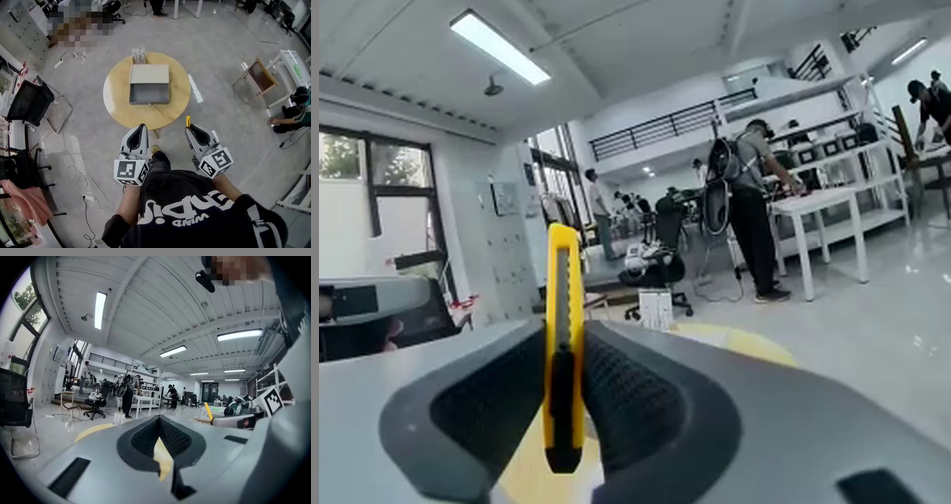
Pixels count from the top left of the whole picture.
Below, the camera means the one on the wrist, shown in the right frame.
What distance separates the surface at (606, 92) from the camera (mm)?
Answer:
3482 mm
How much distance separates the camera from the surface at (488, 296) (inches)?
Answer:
119.0 in
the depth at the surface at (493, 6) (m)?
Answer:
1.373 m
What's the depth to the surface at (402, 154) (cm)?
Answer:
244.5 cm
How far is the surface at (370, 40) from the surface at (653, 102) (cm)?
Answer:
514.2 cm
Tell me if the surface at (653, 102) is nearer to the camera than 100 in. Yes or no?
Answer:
No
